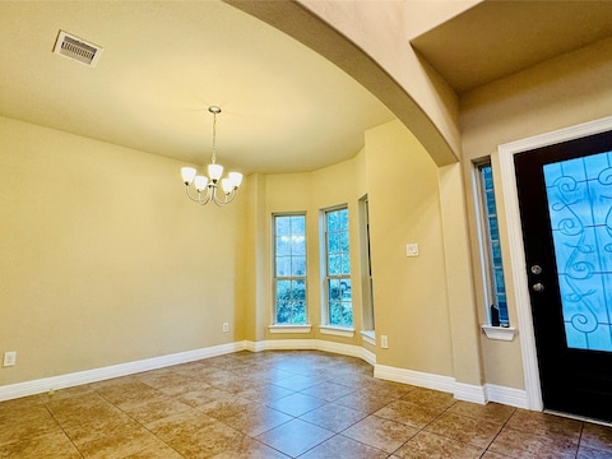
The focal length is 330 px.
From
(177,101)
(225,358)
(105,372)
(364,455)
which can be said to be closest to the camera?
(364,455)

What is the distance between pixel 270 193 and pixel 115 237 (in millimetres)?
2180

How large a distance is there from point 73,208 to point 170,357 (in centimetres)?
203

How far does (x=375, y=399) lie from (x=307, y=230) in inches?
109

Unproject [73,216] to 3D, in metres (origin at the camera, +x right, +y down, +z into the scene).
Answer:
(-2.45, -0.14, 3.59)

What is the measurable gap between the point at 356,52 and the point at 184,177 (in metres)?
2.14

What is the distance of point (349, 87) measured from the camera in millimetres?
2826

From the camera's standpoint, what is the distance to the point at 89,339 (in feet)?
11.7

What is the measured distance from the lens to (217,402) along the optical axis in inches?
110

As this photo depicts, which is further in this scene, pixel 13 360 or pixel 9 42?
pixel 13 360

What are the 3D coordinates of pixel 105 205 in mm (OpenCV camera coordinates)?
(-2255, -267, 3820)

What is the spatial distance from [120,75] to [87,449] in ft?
8.58

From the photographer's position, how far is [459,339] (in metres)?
2.66

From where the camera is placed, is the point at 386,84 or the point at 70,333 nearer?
the point at 386,84

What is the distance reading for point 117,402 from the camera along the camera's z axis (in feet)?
9.45

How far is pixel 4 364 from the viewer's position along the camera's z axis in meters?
3.09

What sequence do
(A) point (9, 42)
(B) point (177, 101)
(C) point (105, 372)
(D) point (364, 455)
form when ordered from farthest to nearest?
(C) point (105, 372), (B) point (177, 101), (A) point (9, 42), (D) point (364, 455)

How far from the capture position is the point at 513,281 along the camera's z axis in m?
2.49

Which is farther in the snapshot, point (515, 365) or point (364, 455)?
point (515, 365)

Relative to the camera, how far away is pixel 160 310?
13.5 feet

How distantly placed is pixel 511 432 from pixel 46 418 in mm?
3311

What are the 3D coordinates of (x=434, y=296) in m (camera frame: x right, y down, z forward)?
(1.15, 0.60, 2.95)

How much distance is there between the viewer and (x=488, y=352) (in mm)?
2587
